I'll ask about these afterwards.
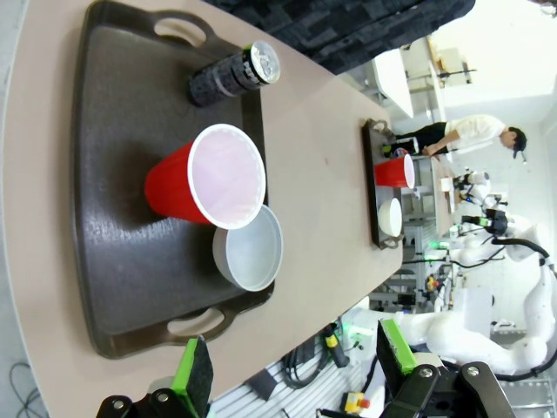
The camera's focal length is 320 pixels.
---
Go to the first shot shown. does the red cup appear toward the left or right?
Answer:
right
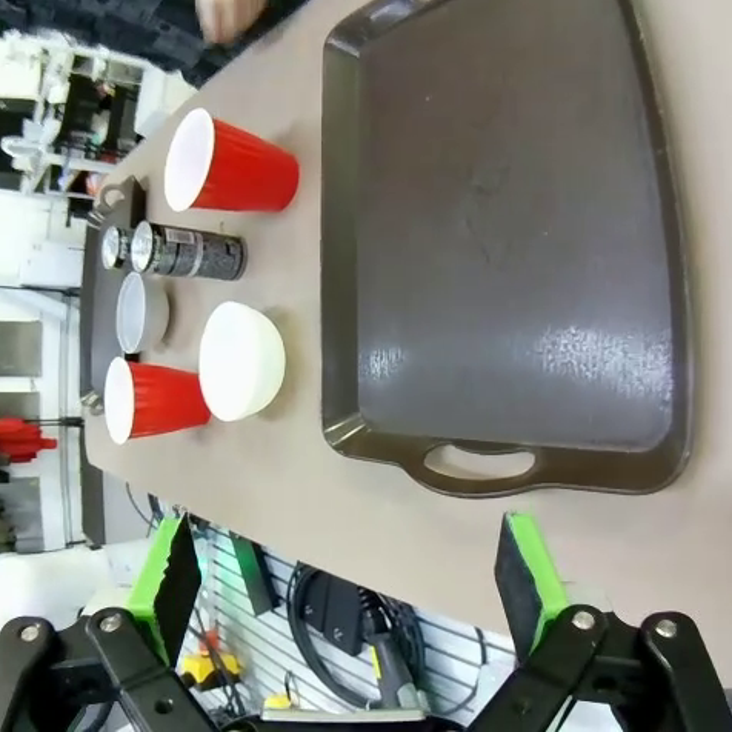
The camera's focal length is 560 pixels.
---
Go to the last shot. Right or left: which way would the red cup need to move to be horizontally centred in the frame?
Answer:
right
